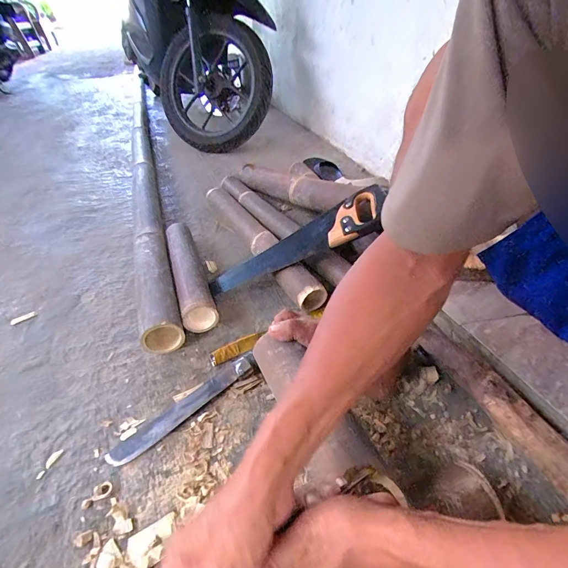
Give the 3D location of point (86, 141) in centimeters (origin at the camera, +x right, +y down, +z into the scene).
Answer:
(-86.5, -62.4, 151.2)

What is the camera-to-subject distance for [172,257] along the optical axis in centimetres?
77.0

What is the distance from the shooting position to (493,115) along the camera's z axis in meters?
0.229

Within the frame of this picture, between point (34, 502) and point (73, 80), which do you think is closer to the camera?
point (34, 502)

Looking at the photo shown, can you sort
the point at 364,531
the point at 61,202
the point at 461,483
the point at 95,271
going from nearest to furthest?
1. the point at 364,531
2. the point at 461,483
3. the point at 95,271
4. the point at 61,202

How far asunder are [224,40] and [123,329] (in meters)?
1.292

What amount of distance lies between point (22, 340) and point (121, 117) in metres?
1.446

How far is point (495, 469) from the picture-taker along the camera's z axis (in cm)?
46.2

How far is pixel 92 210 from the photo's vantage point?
3.471 feet

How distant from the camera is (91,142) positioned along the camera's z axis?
59.35 inches

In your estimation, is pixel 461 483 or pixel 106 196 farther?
pixel 106 196

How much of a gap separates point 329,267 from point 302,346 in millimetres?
293

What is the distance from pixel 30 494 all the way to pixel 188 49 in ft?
4.802

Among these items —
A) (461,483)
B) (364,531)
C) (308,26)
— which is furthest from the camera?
(308,26)

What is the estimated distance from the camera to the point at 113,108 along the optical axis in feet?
6.120

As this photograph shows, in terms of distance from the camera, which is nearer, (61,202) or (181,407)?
(181,407)

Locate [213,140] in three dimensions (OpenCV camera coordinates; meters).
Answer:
(-0.283, -0.575, 1.389)

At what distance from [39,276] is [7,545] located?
0.572 metres

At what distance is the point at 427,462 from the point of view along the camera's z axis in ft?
1.549

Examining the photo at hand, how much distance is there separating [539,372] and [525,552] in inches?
15.95

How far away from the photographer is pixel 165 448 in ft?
1.662

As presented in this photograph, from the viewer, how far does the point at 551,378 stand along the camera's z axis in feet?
1.717

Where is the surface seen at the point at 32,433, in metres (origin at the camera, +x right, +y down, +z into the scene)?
(-0.388, 0.230, 0.533)
